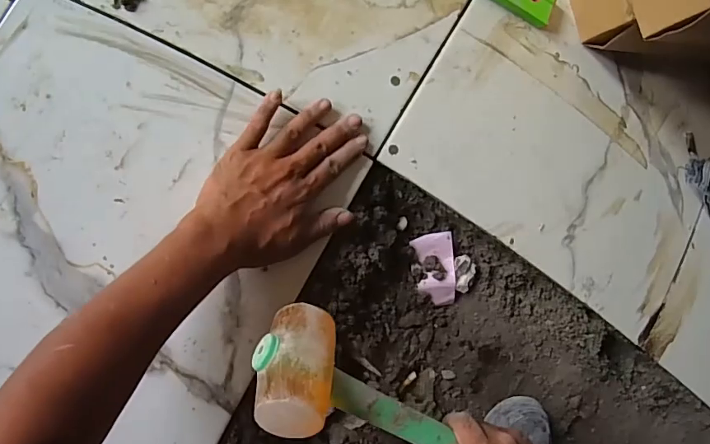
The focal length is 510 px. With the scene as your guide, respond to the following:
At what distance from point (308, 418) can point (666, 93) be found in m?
0.580

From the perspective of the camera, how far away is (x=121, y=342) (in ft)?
0.998

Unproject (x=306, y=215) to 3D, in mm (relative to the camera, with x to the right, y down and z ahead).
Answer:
(-41, -6, 425)

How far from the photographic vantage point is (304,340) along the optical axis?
0.347m

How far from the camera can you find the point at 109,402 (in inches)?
11.94

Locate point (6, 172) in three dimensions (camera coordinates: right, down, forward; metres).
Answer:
(-0.321, -0.059, 0.390)

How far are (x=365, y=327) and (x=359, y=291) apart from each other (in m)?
0.042

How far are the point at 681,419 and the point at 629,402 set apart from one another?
0.423ft

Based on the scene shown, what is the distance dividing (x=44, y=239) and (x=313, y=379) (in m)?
0.279

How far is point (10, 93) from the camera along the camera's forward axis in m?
0.390

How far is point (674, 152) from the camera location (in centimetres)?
54.8

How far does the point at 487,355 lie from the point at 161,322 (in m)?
0.360

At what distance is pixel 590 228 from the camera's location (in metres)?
0.516

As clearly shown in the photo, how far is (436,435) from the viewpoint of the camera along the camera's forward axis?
0.391 meters

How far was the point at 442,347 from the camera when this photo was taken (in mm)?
538

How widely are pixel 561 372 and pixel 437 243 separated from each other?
230 millimetres

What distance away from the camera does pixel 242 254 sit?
15.31 inches

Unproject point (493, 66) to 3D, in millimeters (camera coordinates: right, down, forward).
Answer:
(140, -162, 490)
